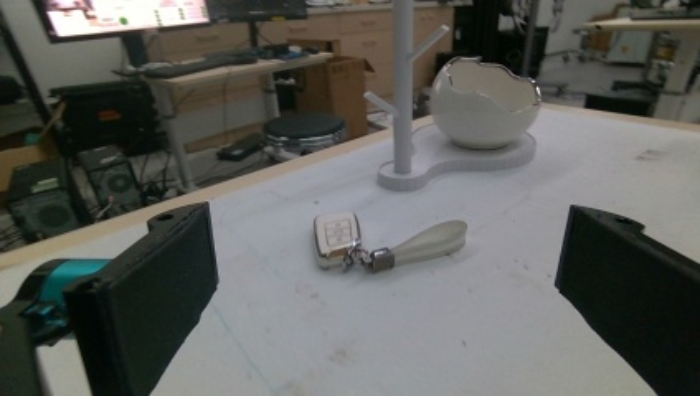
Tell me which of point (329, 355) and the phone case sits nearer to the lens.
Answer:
I can't spot any phone case.
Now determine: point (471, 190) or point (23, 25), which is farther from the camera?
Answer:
point (23, 25)
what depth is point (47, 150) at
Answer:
70.7 inches
